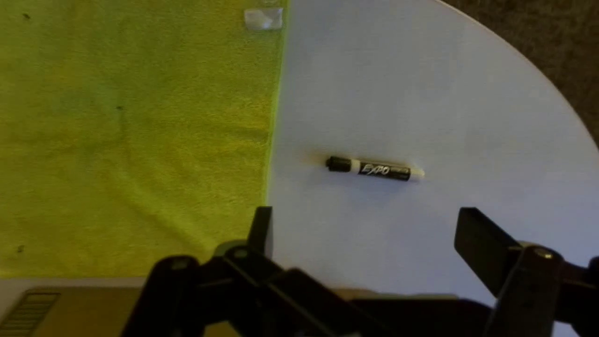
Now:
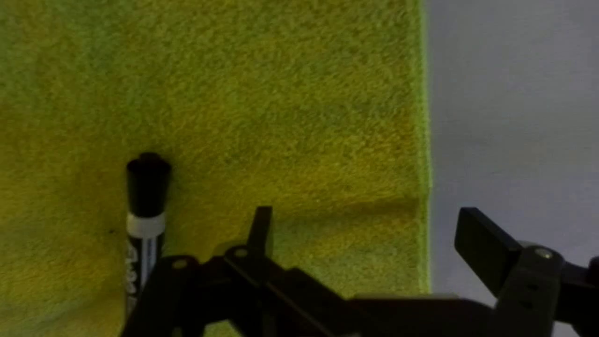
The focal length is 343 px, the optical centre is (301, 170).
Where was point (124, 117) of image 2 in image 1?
[163, 64]
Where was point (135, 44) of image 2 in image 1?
[181, 37]
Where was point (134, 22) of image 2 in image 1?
[184, 29]
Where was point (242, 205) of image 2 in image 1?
[202, 121]
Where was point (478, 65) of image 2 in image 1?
[311, 90]
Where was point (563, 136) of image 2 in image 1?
[338, 128]
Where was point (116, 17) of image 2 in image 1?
[177, 25]
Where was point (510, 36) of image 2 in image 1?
[323, 83]
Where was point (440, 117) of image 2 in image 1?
[294, 106]
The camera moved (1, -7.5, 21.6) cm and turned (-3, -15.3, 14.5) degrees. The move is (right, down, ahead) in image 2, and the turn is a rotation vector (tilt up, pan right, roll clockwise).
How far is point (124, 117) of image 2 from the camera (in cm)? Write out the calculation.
Same point in image 1: (163, 64)
Lens distortion: small
Without the rotation = (163, 64) rotated by (3, 15.3, -14.5) degrees = (237, 78)
Parallax in x = 237 - 124 = 113 px
Pixels from centre = 237 - 301 = -64 px
Depth = (focal length * move right - pixels from centre * move ahead) / parallax = (343 * 1 - (-64) * 21.6) / 113 = (343 - (-1382.4)) / 113 = 1725.4 / 113 = 15.3 cm
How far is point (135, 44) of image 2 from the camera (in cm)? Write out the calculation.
Same point in image 1: (181, 37)
Lens distortion: small
Without the rotation = (181, 37) rotated by (3, 15.3, -14.5) degrees = (245, 47)
Parallax in x = 245 - 135 = 110 px
Pixels from centre = 245 - 301 = -56 px
Depth = (focal length * move right - pixels from centre * move ahead) / parallax = (343 * 1 - (-56) * 21.6) / 110 = (343 - (-1209.6)) / 110 = 1552.6 / 110 = 14.1 cm
